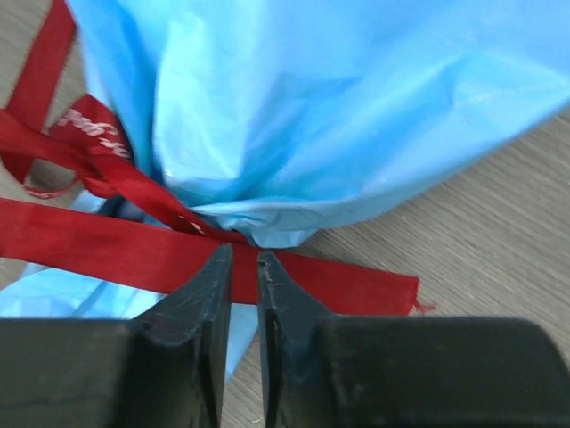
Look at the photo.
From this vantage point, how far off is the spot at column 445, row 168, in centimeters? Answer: 13.6 cm from the camera.
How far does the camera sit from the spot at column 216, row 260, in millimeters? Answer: That's 126 mm.
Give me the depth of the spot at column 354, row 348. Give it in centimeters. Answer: Around 3.4 cm.
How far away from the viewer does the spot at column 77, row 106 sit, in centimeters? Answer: It's 15.7 cm away.
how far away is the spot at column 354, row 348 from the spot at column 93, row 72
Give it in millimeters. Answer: They're about 168 mm apart.
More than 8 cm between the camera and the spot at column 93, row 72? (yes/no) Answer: Yes
